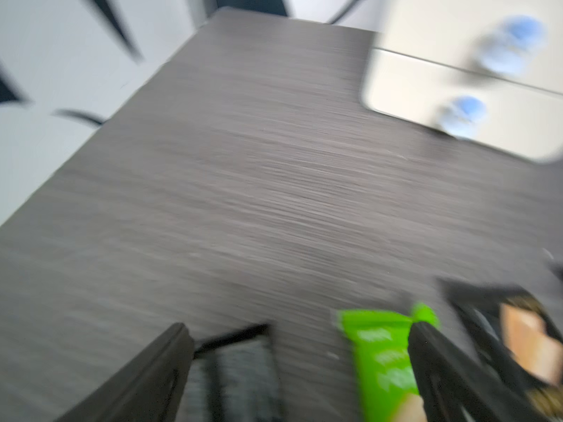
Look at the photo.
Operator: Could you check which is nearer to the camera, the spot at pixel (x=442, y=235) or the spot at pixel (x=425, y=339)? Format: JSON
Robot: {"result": "spot at pixel (x=425, y=339)"}
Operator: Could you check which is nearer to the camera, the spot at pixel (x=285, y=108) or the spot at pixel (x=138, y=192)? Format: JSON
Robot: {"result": "spot at pixel (x=138, y=192)"}
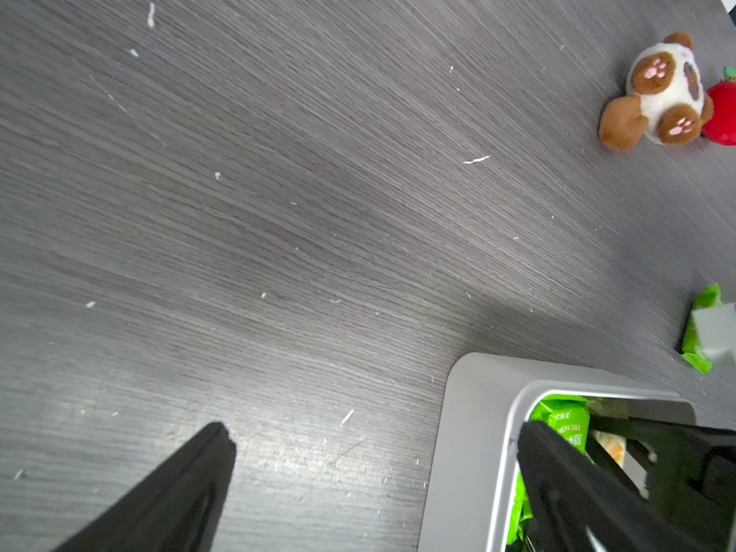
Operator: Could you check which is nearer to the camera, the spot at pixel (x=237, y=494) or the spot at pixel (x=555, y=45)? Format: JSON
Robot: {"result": "spot at pixel (x=237, y=494)"}
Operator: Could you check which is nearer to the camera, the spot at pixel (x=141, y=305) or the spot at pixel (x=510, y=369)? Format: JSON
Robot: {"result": "spot at pixel (x=141, y=305)"}
